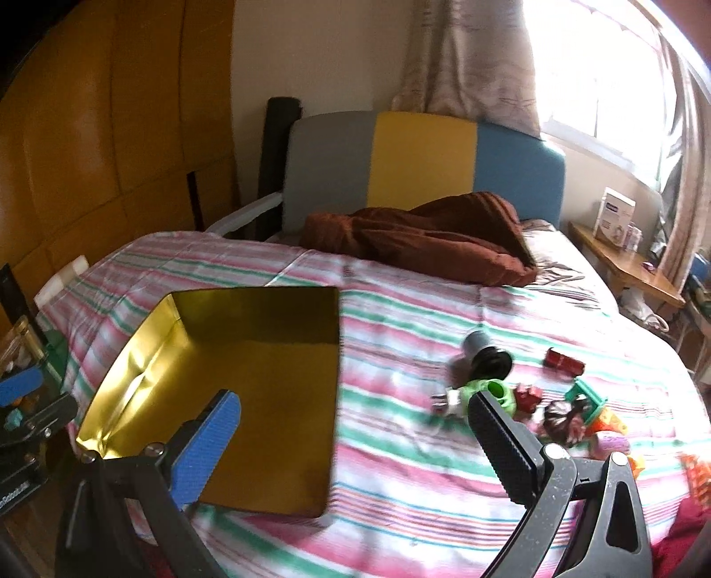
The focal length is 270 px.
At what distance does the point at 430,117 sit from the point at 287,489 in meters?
1.101

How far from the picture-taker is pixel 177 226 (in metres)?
1.060

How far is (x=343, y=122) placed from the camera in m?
0.888

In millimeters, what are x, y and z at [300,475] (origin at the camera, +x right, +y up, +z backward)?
(-48, -147, -211)

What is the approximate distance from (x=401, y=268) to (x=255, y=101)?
134.3cm

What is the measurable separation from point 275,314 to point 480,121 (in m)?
1.004

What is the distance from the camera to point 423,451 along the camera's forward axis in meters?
0.233

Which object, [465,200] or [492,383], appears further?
[465,200]

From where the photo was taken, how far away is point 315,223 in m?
0.541

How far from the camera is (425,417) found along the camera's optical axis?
265 mm

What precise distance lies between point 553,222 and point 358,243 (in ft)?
2.623

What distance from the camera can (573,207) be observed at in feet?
3.023

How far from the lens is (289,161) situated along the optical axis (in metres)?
1.005

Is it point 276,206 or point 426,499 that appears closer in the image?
point 426,499

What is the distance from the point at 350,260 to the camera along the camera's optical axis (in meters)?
0.525

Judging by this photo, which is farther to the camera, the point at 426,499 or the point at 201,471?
the point at 426,499

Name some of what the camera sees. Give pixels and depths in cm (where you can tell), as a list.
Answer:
- red toy car (565, 359): 30.0 cm
- grey-and-black cylinder (482, 351): 28.8 cm
- wooden shelf (631, 262)
- tray (147, 351): 29.8 cm

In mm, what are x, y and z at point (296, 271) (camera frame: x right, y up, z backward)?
(-104, 73, -491)
